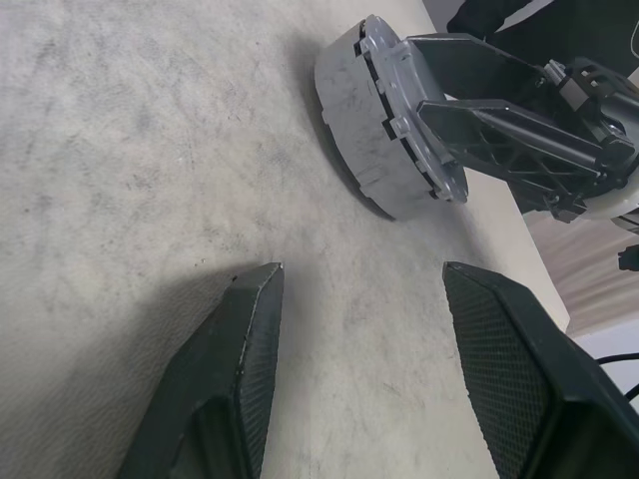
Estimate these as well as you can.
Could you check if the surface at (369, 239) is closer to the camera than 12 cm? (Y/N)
N.
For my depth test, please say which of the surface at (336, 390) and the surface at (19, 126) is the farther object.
The surface at (336, 390).
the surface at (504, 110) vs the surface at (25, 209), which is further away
The surface at (504, 110).
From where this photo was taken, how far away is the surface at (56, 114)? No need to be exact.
8 cm.
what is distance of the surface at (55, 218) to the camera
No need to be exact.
7 cm.
